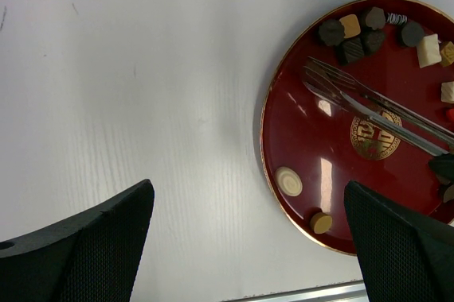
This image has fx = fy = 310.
What's the actual width across the chocolate @ <331, 29>?
[A] 2.9 cm
[B] 1.5 cm
-> [A]
distance camera the chocolate @ <331, 29>
[A] 65.0 cm
[B] 33.6 cm
[C] 17.3 cm
-> [B]
Let me know the depth of the gold emblem @ <374, 144>.
[A] 38.2 cm
[B] 20.9 cm
-> [A]
If you measured straight from the chocolate @ <331, 29> to the plate @ <311, 137> with a ruler, what would you get?
[A] 24.5 cm
[B] 12.0 cm
-> [B]
